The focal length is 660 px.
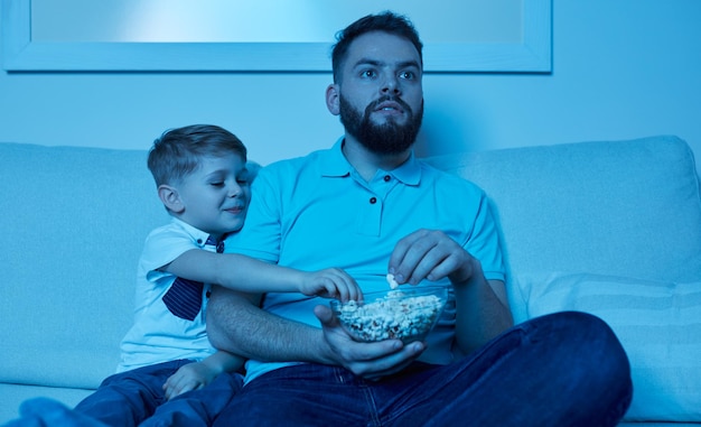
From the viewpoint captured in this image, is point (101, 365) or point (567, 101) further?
point (567, 101)

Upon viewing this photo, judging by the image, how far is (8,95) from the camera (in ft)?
6.66

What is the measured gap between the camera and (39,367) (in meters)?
1.59

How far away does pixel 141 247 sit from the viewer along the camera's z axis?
1.66 meters

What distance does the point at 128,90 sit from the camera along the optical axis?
6.55 feet

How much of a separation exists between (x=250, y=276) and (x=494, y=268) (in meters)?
0.57

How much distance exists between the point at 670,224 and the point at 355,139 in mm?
794

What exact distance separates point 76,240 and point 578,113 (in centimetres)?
146

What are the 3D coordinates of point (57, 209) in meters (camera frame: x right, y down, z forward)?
(-0.74, -0.01, 1.68)

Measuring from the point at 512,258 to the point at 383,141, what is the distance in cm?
42

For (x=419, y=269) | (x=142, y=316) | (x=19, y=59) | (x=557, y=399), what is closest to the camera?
(x=557, y=399)

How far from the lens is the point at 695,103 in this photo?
2.00m

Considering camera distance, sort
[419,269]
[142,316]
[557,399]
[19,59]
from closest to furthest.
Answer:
[557,399] < [419,269] < [142,316] < [19,59]

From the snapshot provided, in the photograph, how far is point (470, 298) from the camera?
134cm

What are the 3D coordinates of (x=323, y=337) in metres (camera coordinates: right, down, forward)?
(-0.05, 0.23, 1.25)

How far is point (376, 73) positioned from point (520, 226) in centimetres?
52

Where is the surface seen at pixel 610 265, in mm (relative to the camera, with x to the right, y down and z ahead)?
(614, 122, 1564)

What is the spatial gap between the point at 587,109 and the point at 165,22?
1287 millimetres

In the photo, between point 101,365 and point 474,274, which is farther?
point 101,365

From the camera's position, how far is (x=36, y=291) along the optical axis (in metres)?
1.64

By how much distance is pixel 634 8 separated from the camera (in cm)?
200

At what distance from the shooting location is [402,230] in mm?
1513

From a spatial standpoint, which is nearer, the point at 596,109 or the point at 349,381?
the point at 349,381
